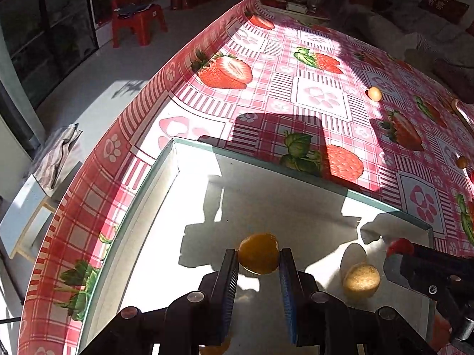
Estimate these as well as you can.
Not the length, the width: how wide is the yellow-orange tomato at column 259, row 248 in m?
0.022
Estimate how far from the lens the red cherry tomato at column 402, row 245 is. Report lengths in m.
0.115
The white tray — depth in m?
0.153
